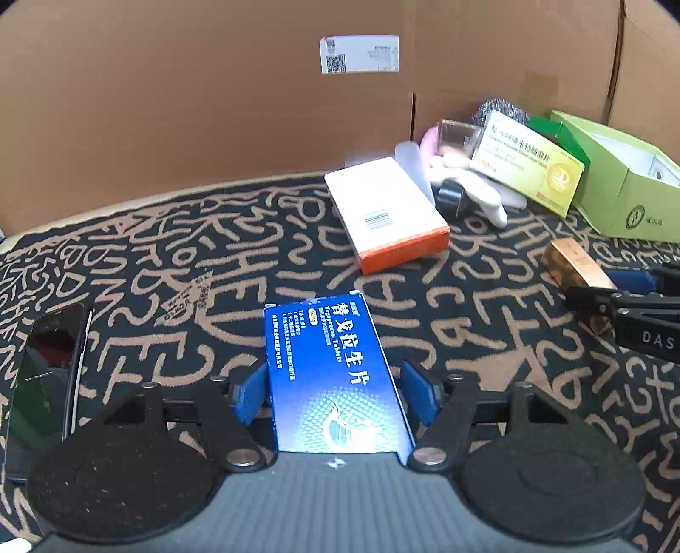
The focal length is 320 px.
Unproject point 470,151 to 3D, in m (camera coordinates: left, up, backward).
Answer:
(-0.132, 0.154, -0.283)

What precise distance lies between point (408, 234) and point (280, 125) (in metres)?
0.19

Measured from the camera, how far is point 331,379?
0.12 m

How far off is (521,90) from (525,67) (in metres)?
0.03

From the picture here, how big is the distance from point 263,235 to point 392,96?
197 mm

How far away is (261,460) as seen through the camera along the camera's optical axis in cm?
6.1

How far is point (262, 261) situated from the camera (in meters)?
0.23

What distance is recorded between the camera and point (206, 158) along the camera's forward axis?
29.6 centimetres

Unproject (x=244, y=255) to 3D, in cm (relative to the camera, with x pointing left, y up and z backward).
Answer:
(7.5, 3.4, -23.4)

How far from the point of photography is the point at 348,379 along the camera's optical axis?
12.2 cm

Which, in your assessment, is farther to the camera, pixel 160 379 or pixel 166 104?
pixel 166 104

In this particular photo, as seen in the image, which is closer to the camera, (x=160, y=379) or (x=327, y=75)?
(x=160, y=379)

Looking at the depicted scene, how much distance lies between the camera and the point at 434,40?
23.0 centimetres

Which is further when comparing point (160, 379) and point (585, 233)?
point (585, 233)

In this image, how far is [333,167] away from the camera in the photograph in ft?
1.07

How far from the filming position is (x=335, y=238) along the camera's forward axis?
246 millimetres

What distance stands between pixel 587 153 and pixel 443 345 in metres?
0.29

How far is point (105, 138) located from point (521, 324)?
17.15 inches

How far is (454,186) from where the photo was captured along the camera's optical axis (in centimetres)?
25.3

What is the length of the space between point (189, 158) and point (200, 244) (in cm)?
12.7

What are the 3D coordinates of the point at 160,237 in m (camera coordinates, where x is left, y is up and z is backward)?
(0.165, 0.057, -0.252)
